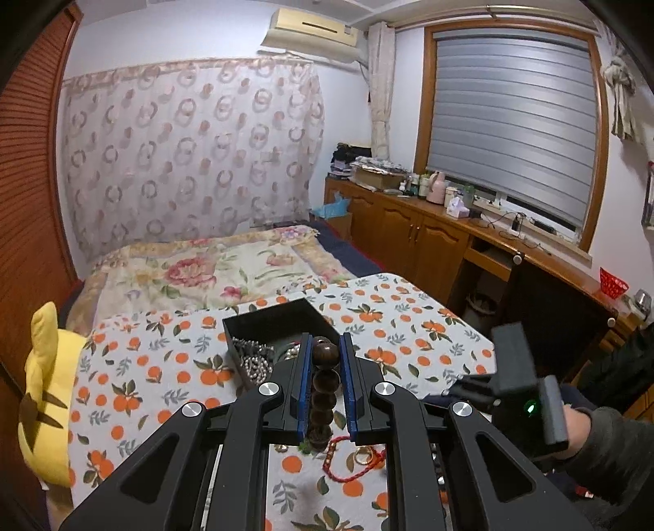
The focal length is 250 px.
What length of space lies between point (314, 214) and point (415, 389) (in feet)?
6.484

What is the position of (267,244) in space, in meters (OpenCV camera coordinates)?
(-0.334, -0.188, 1.372)

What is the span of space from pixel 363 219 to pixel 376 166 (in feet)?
1.485

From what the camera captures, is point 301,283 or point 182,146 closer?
point 301,283

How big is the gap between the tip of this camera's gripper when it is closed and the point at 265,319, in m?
0.237

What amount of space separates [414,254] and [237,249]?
1130 millimetres

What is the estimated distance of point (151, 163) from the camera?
1.436m

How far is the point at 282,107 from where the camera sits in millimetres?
1758

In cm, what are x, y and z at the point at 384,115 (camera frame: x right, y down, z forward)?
(51.5, -146.6, 188.8)

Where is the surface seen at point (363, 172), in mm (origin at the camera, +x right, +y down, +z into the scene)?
(296, -848, 1875)

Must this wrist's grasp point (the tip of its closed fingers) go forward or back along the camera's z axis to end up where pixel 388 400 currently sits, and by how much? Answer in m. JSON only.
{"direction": "back", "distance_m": 0.058}

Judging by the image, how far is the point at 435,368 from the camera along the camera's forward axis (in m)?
0.342

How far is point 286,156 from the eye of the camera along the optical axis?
200.0 cm

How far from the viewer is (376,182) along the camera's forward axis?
181.1cm

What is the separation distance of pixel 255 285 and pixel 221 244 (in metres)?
0.465

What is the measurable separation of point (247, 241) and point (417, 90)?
1886mm

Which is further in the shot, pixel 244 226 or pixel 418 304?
pixel 244 226

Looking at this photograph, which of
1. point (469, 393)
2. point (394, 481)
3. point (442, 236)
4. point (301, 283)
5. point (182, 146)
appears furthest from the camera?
point (182, 146)

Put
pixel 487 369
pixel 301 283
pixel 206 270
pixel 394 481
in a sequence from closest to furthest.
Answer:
pixel 394 481 → pixel 487 369 → pixel 301 283 → pixel 206 270

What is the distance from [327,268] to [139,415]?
99.6cm

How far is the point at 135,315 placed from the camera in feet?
1.895

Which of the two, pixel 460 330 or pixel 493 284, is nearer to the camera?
pixel 460 330

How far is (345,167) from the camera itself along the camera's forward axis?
84.26 inches

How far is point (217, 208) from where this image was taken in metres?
1.929

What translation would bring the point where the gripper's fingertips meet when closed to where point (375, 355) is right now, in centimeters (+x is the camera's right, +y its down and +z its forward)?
(7.3, 8.2, 23.2)

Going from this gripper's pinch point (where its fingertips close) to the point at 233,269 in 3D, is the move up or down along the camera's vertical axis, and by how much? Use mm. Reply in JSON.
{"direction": "up", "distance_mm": 75}

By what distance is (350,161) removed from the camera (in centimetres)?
207.7
